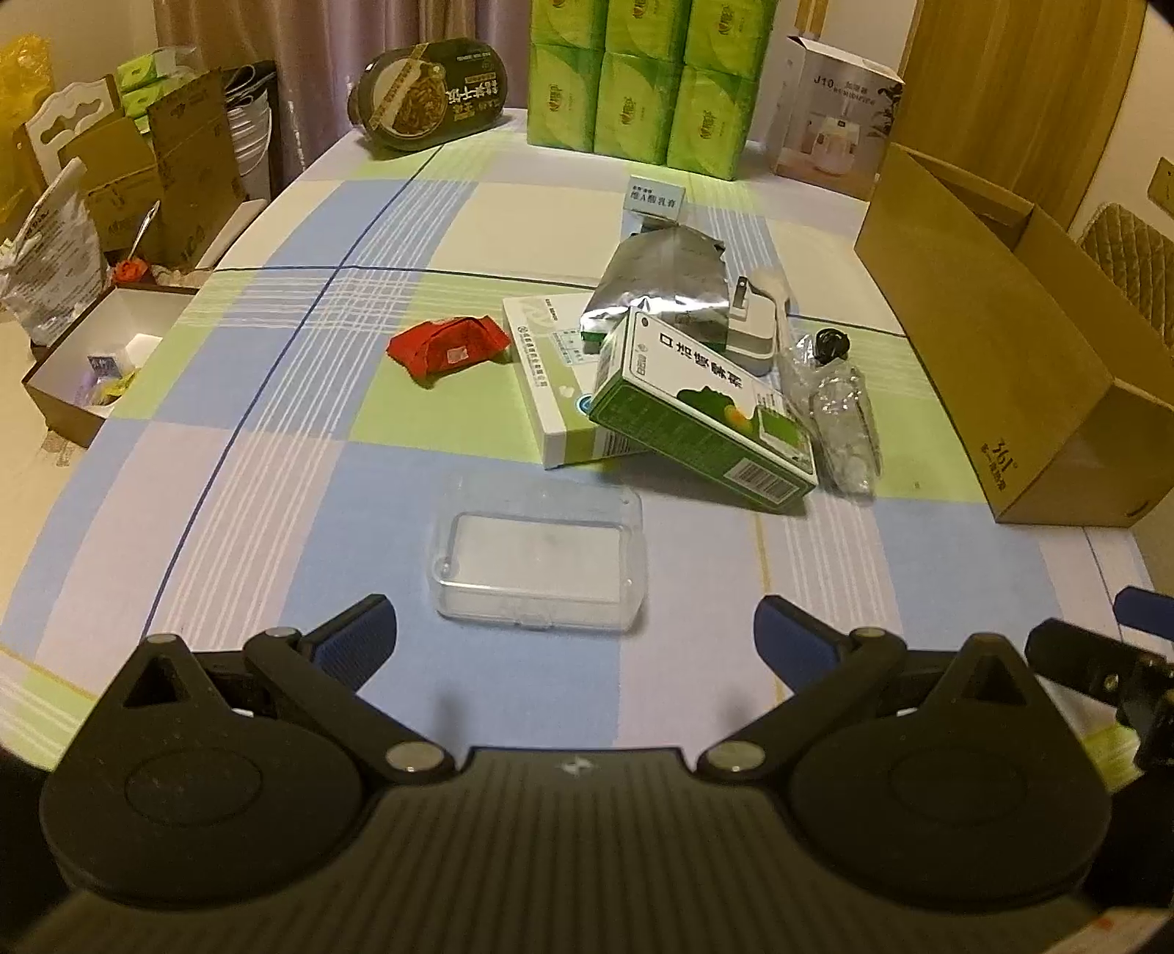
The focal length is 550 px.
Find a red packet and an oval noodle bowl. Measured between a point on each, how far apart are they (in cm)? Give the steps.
Red packet: pixel (448, 346), depth ≈ 30.7 cm
Oval noodle bowl: pixel (430, 96), depth ≈ 50.0 cm
Gap in the image plane ≈ 36.2 cm
Depth gap = 50.0 - 30.7 = 19.3 cm
Distance = sqrt(gap in the image plane^2 + depth gap^2) = sqrt(36.2^2 + 19.3^2) = 41.0 cm
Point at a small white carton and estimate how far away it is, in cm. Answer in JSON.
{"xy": [655, 200], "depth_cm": 33.1}
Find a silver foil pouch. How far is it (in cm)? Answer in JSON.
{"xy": [661, 279], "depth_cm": 30.0}
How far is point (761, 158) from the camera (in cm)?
61.9
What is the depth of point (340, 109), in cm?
123.8
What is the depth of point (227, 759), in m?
0.051
